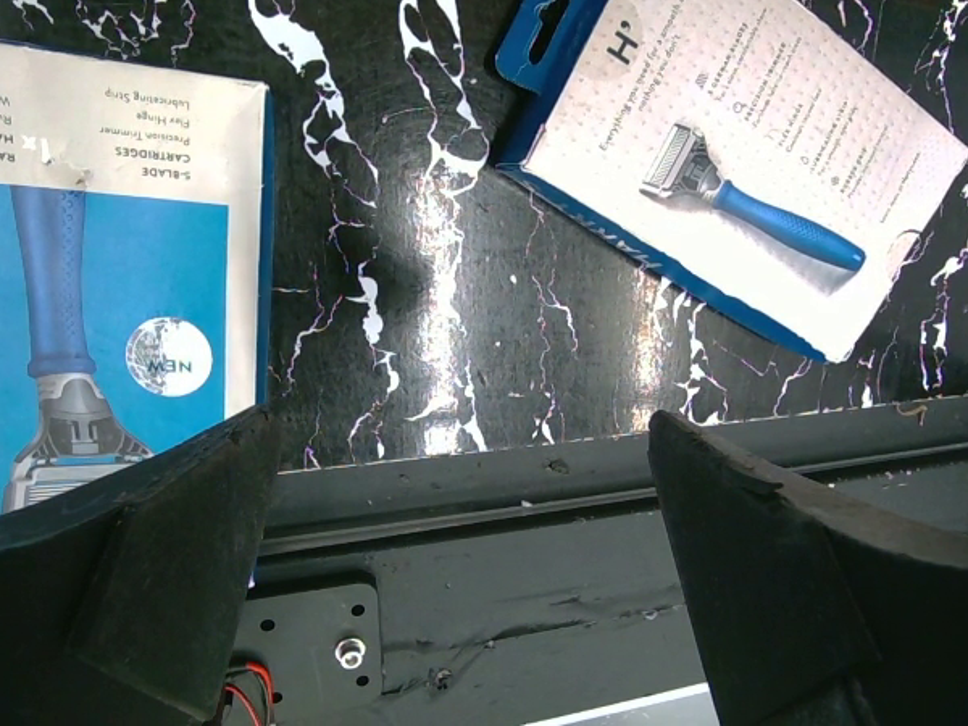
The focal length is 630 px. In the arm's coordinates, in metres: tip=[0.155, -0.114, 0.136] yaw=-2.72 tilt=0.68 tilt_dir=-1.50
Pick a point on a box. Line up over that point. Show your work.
Box: at (113, 181)
Where the gripper would land: (391, 320)
Error right in the image ≈ -0.093 m
Error up in the image ≈ 0.056 m
Image right, in the arm's axes = (cos(yaw), sin(yaw)) = (cos(-2.72), sin(-2.72)) = (-0.912, -0.409)
Image up, in the arm's axes = (-sin(yaw), cos(yaw)) = (0.409, -0.912)
Move = error right × image right + error up × image up = -0.093 × (-0.912, -0.409) + 0.056 × (0.409, -0.912) = (0.108, -0.013) m
New position = tip + move = (0.155, -0.114) + (0.108, -0.013) = (0.263, -0.127) m
Length of the move = √(0.108² + (-0.013)²) = 0.109 m
Already lined up (within 0.02 m)? 0.109 ≥ 0.02, so no
